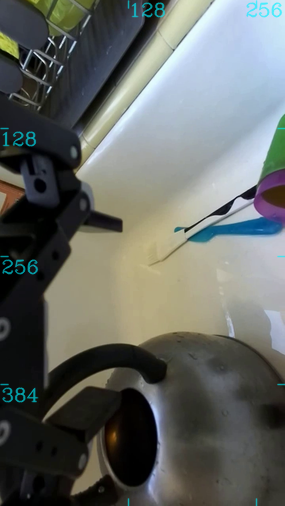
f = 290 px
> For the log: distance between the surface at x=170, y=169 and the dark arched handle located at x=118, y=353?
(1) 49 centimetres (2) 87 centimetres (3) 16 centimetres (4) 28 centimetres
4
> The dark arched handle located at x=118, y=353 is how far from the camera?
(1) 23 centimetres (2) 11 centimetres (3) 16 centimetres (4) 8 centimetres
1
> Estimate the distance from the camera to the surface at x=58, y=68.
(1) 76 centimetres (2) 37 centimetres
2
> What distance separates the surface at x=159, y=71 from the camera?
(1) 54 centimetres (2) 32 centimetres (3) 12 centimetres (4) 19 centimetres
2
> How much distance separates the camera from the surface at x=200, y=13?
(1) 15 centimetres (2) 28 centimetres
2
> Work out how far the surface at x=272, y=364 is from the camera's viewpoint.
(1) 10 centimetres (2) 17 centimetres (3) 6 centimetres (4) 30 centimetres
4
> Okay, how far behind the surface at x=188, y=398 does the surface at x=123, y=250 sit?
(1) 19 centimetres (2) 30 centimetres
2
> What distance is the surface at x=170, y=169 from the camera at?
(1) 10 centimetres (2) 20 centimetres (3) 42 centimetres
3
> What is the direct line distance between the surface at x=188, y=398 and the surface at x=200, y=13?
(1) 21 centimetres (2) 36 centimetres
2
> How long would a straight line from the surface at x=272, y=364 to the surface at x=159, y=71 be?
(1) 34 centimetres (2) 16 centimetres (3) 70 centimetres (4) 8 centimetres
1
